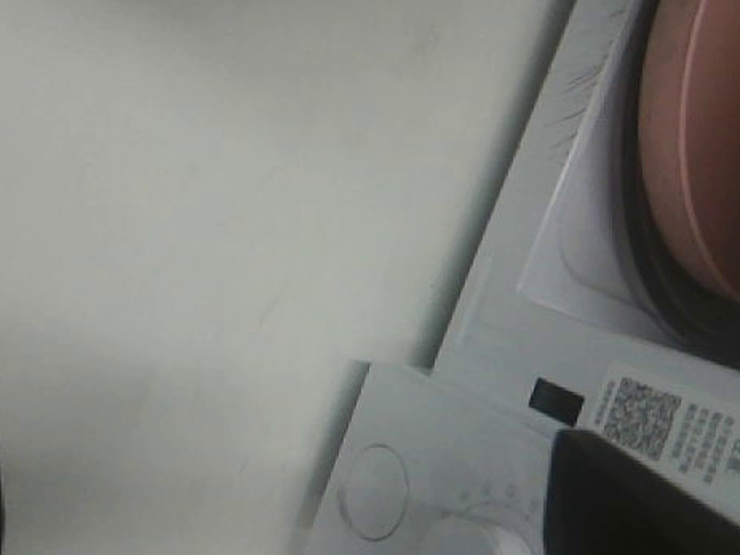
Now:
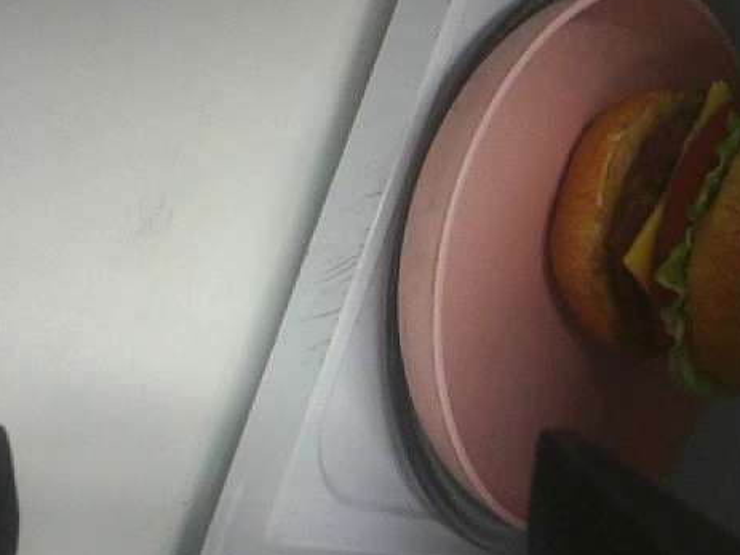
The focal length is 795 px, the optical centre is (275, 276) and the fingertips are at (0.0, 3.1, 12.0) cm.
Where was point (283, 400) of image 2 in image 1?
[530, 188]
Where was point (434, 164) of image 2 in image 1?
out of view
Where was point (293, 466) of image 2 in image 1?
[539, 240]
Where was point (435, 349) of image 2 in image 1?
[680, 125]
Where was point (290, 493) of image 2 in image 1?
[536, 261]
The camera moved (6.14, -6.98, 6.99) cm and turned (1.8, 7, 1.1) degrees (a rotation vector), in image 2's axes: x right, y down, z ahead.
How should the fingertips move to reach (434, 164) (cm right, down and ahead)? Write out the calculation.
In image 1: out of view, so can't triangulate
Estimated depth ~ 25.2 cm
Right of the camera = (x - centre x) * depth / focal length = (434 - 275) * 25.2 / 795 = 5.0 cm
Down from the camera = (y - centre y) * depth / focal length = (164 - 276) * 25.2 / 795 = -3.6 cm
From the fingertips = (right, down, depth) - fingertips = (5.0, -3.6, 25.2) - (0.0, 3.1, 12.0) = (5.0, -6.7, 13.2) cm
Between the fingers? no
